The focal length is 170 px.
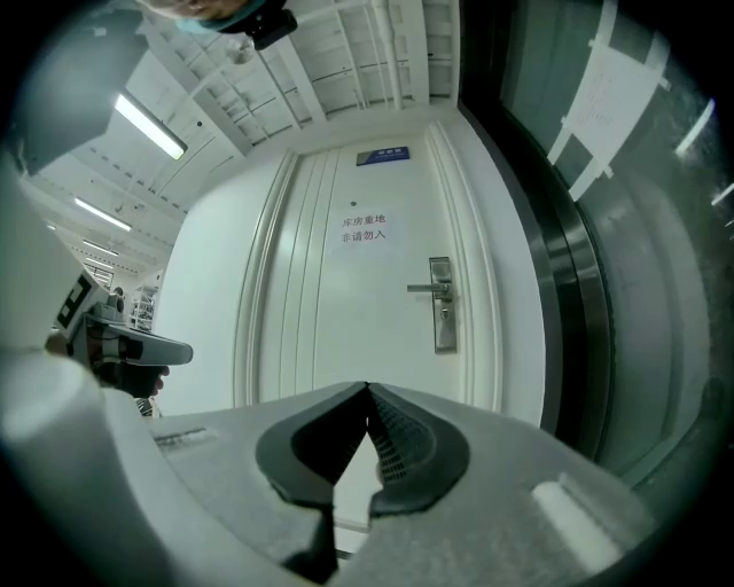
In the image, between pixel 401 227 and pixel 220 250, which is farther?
pixel 220 250

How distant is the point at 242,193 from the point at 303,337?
112.9cm

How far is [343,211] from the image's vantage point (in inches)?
29.26

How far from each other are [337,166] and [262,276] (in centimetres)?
72.2

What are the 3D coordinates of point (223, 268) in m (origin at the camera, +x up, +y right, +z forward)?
(0.129, -0.816, 0.799)

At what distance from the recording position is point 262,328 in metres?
0.698

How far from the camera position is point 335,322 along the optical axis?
626 millimetres

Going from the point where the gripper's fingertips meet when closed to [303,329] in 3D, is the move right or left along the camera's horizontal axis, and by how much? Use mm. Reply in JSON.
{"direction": "left", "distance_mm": 249}

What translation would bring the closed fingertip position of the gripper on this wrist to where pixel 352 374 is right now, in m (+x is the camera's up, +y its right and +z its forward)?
(-0.236, -0.047, 0.459)

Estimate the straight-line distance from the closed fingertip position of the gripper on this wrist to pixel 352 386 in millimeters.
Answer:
10

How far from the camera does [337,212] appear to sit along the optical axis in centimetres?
74.9

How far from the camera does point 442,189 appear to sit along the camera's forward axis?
25.08 inches

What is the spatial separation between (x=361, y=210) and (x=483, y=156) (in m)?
0.674

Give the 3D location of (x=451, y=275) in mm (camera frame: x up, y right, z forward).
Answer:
(55, 289, 562)

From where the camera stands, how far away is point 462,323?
50.5 centimetres

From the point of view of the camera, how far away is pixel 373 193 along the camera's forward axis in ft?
2.402

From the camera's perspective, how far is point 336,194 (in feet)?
2.566

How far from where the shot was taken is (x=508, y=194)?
1.801ft

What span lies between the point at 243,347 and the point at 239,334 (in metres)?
0.065

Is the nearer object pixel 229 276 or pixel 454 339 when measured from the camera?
pixel 454 339

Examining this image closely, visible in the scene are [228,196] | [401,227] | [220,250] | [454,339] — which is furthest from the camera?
[228,196]

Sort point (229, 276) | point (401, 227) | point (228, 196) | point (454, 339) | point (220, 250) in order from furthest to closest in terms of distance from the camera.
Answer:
point (228, 196) > point (220, 250) > point (229, 276) > point (401, 227) > point (454, 339)

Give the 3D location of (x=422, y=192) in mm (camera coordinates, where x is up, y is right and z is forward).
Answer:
(437, 239, 674)

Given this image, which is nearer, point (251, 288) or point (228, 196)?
point (251, 288)

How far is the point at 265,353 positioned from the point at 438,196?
3.317 feet

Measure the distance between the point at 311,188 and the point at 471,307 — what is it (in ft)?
3.129

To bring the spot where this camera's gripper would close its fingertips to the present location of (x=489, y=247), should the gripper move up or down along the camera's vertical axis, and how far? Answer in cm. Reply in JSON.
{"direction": "up", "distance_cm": 20.8}
